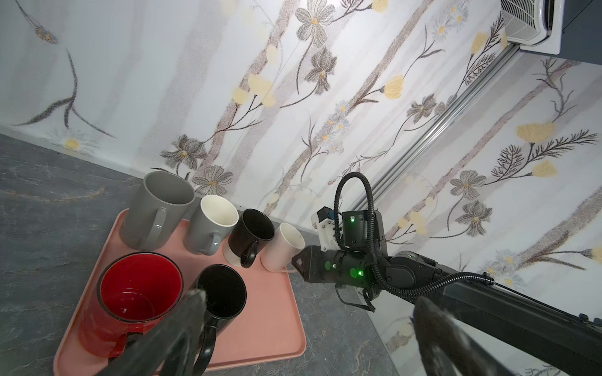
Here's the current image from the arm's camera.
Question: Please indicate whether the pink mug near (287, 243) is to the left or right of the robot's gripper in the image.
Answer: left

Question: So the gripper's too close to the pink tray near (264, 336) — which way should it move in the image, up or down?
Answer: up

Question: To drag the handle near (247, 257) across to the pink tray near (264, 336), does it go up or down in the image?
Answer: down

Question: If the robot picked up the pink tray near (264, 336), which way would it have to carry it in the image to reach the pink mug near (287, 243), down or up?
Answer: up

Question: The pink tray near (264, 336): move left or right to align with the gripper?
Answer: right

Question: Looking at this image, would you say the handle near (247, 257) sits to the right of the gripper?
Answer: no

